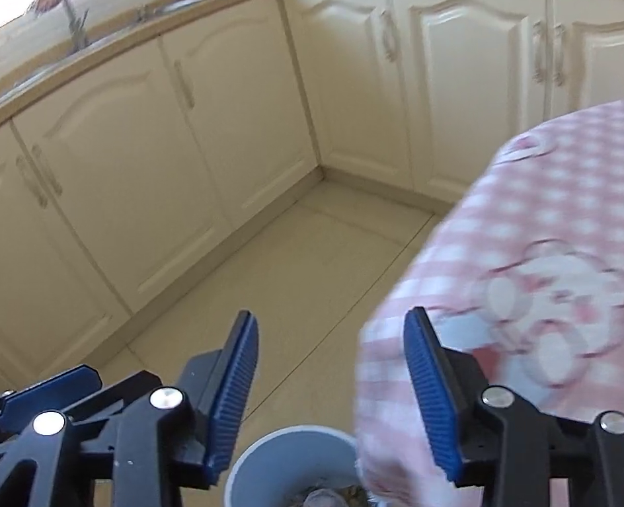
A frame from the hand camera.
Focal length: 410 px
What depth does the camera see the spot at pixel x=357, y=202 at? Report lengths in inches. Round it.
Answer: 56 inches
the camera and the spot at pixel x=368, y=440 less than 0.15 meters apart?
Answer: No
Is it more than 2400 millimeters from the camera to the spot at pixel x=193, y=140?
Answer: No
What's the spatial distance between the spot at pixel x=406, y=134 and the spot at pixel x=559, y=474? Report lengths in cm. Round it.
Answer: 116 centimeters
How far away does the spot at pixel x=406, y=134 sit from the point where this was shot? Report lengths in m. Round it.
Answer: 1.13 meters
